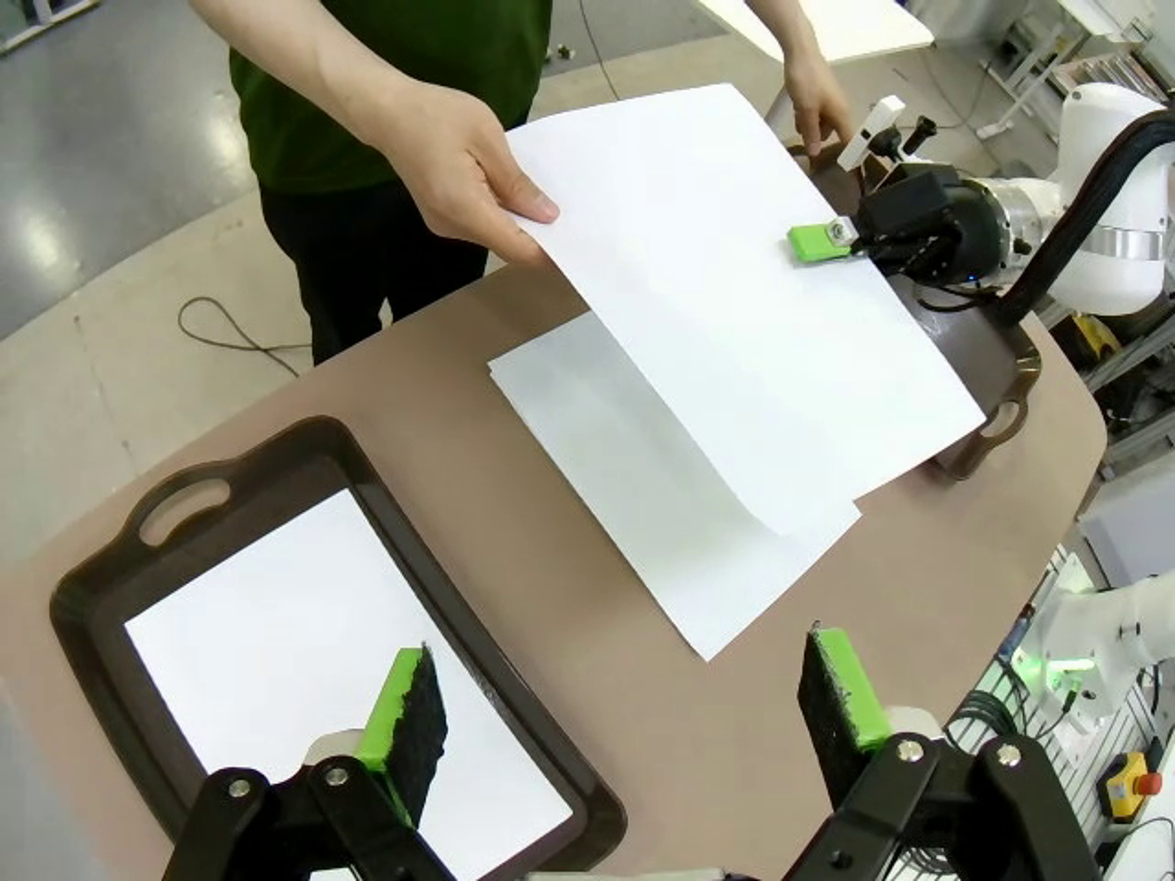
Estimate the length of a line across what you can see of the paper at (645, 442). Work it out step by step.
Actual size ≈ 30.2 cm
Edge pixels: (544, 336), (784, 588)
Apparent size = √((784 − 544)² + (588 − 336)²) = 348 px
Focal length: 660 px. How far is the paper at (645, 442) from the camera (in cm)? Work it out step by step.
Distance from the camera = focal length × actual size / apparent size = 660 × 30.2 / 348 = 57.3 cm
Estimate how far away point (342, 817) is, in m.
0.087
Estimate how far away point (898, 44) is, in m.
1.003
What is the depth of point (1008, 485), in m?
0.645
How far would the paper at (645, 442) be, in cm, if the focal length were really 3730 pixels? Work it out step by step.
Distance from the camera = focal length × actual size / apparent size = 3730 × 30.2 / 348 = 323.7 cm
